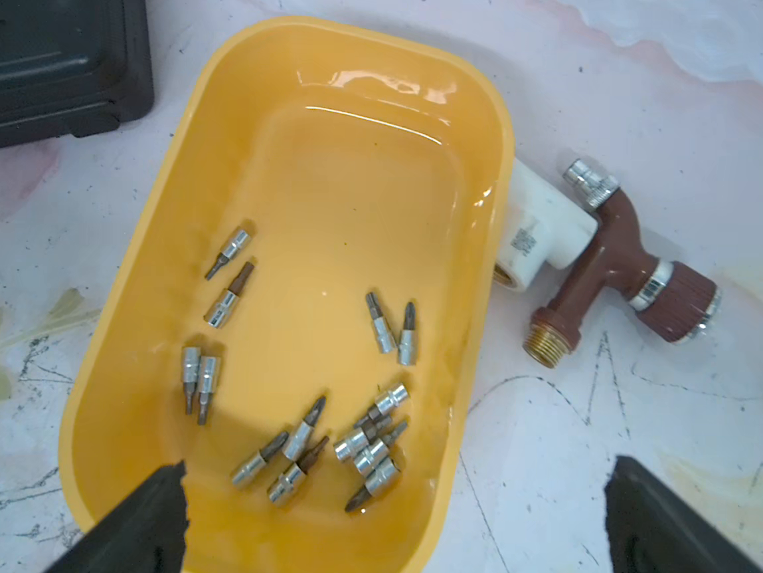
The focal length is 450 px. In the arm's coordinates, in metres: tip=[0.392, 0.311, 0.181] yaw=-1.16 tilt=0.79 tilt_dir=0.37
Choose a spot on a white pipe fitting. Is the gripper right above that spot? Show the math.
White pipe fitting: pixel (550, 229)
Going straight down, the gripper lands at: (382, 429)
Gap right in the image ≈ 0.089 m
Gap up in the image ≈ 0.096 m
Image right, in the arm's axes = (cos(yaw), sin(yaw)) = (cos(-1.16), sin(-1.16)) = (0.399, -0.917)
Image up, in the arm's axes = (-sin(yaw), cos(yaw)) = (0.917, 0.399)
Move = gap right × image right + gap up × image up = 0.089 × (0.399, -0.917) + 0.096 × (0.917, 0.399) = (0.124, -0.043) m
Target = tip + move = (0.392, 0.311) + (0.124, -0.043) = (0.516, 0.268) m
Length of the move = √(0.124² + (-0.043)²) = 0.131 m
Lined up (within 0.02 m)? 0.131 ≥ 0.02, so no
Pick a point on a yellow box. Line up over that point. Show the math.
Yellow box: pixel (342, 143)
Going straight down, the gripper lands at: (382, 429)
Gap right in the image ≈ -0.028 m
Gap up in the image ≈ 0.157 m
Image right, in the arm's axes = (cos(yaw), sin(yaw)) = (cos(-1.16), sin(-1.16)) = (0.399, -0.917)
Image up, in the arm's axes = (-sin(yaw), cos(yaw)) = (0.917, 0.399)
Move = gap right × image right + gap up × image up = -0.028 × (0.399, -0.917) + 0.157 × (0.917, 0.399) = (0.133, 0.088) m
Target = tip + move = (0.392, 0.311) + (0.133, 0.088) = (0.525, 0.399) m
Length of the move = √(0.133² + 0.088²) = 0.159 m
Lined up already (within 0.02 m)? 0.159 ≥ 0.02, so no
